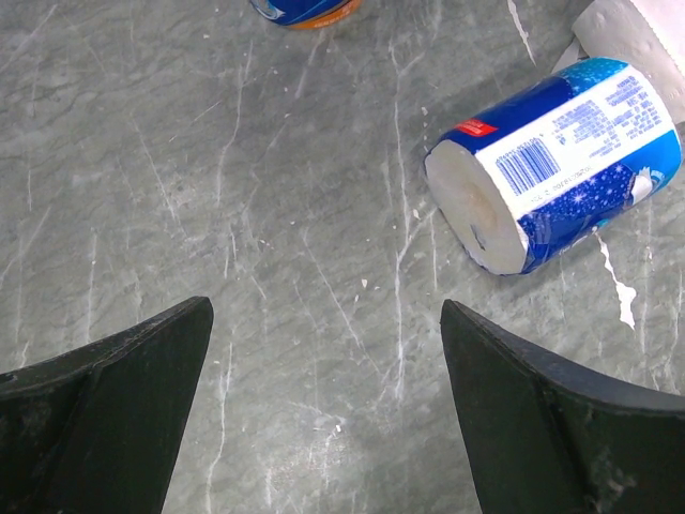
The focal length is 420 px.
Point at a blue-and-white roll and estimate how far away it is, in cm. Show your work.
Position in the image: (531, 174)
Opposite edges: (513, 96), (596, 226)
Apparent size = √((596 − 513)² + (226 − 96)²) = 154 px
True size ≈ 9.1 cm
Distance = focal length × true size ÷ apparent size = 420 × 9.1 ÷ 154 = 24.8 cm
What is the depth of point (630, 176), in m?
0.234
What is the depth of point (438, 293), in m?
0.327
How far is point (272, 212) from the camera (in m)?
0.323
